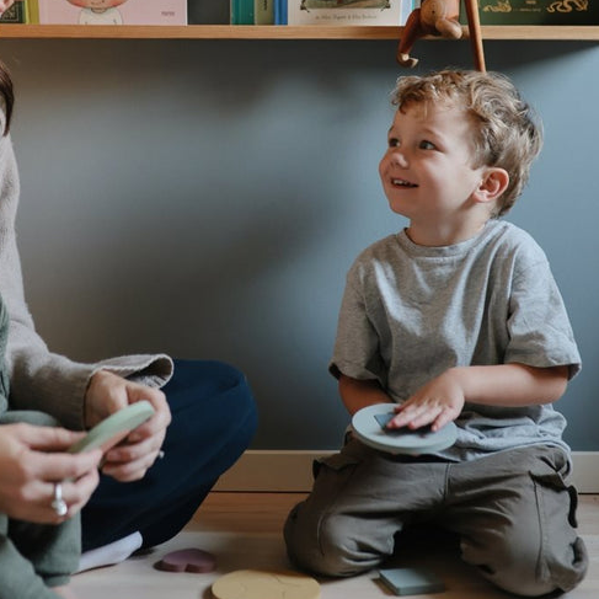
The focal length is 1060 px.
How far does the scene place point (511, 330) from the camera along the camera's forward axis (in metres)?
1.55

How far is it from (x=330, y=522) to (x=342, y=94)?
725 mm

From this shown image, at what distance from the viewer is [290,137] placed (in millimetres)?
1805

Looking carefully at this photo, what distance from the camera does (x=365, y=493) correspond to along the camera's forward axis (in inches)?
60.2

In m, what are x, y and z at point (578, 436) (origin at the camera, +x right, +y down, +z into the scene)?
(0.49, 0.24, 1.88)

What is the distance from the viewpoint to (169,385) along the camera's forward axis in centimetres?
153

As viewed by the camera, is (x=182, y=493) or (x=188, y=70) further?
(x=188, y=70)

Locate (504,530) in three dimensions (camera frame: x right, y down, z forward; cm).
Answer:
(28, 31, 143)

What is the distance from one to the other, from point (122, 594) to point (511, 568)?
52 cm

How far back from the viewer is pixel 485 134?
158 cm

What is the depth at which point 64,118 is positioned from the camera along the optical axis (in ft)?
5.87

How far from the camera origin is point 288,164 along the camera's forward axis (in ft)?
5.94

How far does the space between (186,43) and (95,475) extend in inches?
35.1

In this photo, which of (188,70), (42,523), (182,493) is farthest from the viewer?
(188,70)

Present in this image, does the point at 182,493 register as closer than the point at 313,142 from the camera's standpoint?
Yes

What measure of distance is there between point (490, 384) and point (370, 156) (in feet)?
1.63

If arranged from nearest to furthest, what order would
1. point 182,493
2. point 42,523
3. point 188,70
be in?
1. point 42,523
2. point 182,493
3. point 188,70

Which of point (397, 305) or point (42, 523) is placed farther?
point (397, 305)

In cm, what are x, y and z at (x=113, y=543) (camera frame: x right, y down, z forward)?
(-26, 35, 149)

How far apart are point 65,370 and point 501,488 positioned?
2.06 ft

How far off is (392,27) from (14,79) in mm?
630

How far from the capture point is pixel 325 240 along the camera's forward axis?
6.01 feet

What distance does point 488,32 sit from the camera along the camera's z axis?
5.47 ft
